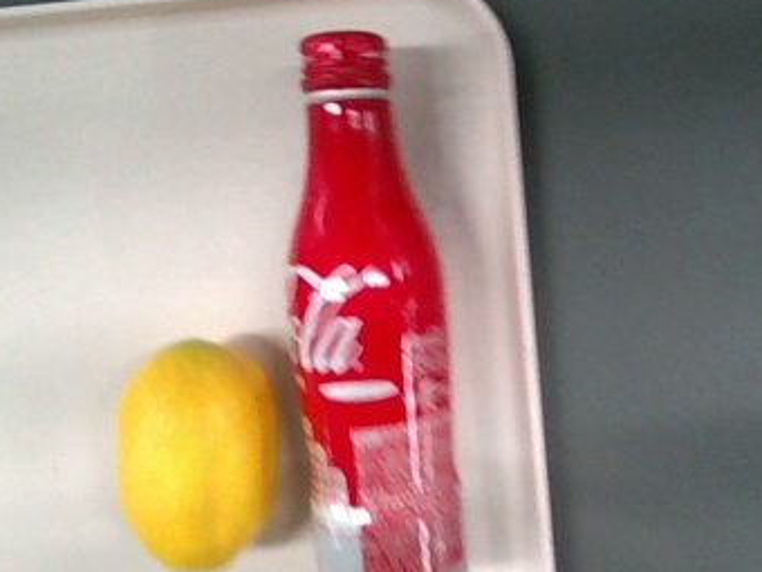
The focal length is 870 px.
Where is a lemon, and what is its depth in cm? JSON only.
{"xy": [196, 456], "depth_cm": 27.3}
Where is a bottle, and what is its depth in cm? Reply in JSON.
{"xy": [370, 391], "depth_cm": 27.3}
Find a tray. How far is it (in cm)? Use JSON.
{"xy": [5, 191], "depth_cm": 31.1}
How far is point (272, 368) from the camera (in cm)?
32.0
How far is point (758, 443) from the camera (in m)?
0.32
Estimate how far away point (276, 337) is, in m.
0.32
